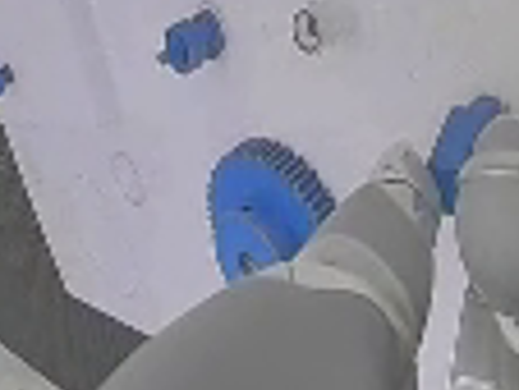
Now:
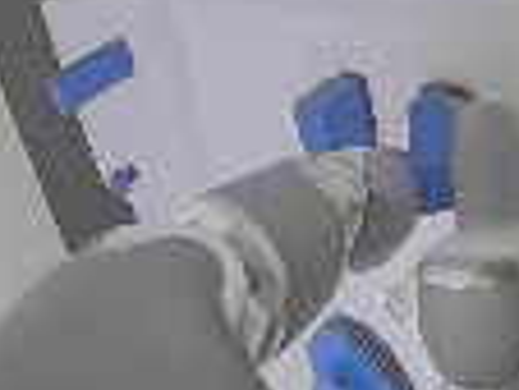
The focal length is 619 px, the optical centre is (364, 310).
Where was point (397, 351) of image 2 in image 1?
[308, 154]
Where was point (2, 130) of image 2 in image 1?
out of view
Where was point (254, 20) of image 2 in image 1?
out of view
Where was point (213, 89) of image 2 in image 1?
out of view
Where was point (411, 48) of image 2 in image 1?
out of view
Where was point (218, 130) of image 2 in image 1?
out of view
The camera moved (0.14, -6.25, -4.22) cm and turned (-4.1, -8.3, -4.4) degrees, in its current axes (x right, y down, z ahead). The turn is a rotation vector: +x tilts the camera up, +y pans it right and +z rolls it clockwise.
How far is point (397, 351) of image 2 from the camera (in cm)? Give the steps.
Same point in image 1: (308, 154)
Lens distortion: too large to triangulate
Depth by eye ≈ 22.3 cm
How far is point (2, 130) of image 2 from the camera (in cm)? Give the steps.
Same point in image 1: out of view, so can't triangulate
Depth by eye ≈ 133.0 cm
